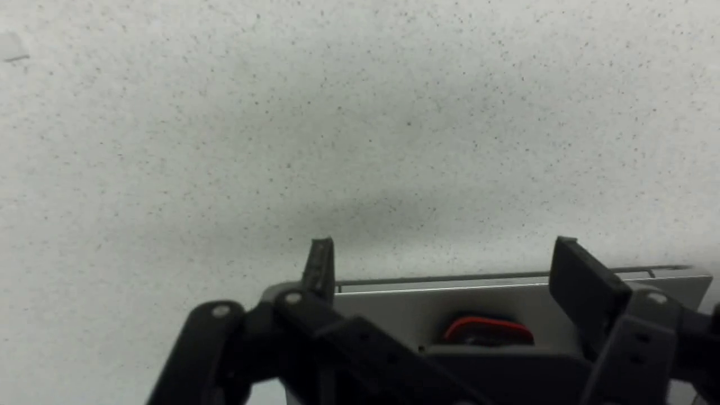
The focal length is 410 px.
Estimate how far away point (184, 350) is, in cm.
9.4
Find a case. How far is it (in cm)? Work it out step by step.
Location: (487, 330)
Endpoints: (446, 329), (532, 334)
Span in pixels = sqrt((532 - 446)^2 + (334 - 329)^2) = 86 px
Actual span: about 6.9 cm
Distance = focal length * actual span / span in pixels = 410 * 6.9 / 86 = 32.9 cm
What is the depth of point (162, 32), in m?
0.248
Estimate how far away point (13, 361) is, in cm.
35.6
